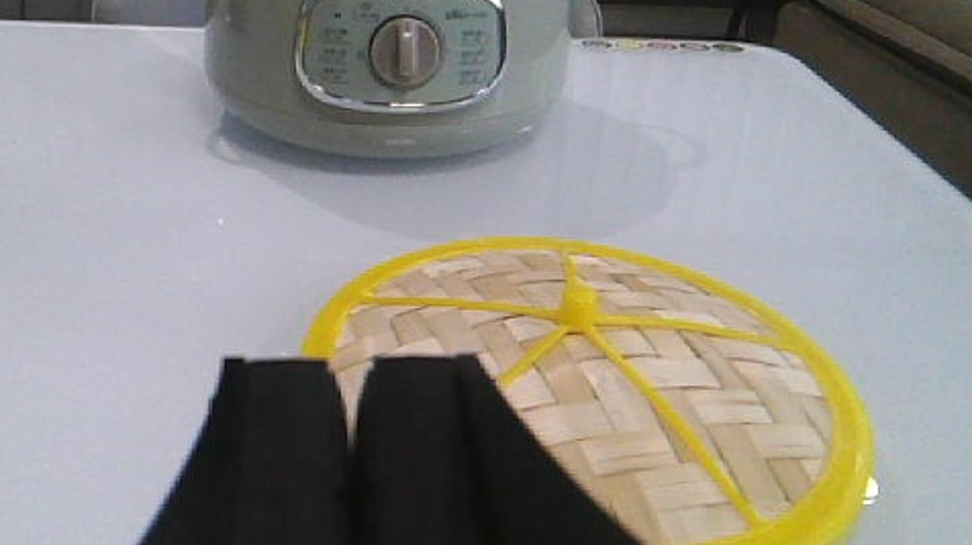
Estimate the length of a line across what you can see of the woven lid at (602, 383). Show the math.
True size ≈ 21.5 cm
Opposite edges: (372, 270), (858, 508)
Size in the image = sqrt((858 - 372)^2 + (508 - 270)^2) = 541 px
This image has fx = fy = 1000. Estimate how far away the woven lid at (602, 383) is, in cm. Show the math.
Distance = focal length * true size / size in the image = 1000 * 21.5 / 541 = 39.7 cm
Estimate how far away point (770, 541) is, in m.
0.325
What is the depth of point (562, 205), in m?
0.588
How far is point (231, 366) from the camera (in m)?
0.110
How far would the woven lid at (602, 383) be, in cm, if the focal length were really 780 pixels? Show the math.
Distance = focal length * true size / size in the image = 780 * 21.5 / 541 = 31.0 cm
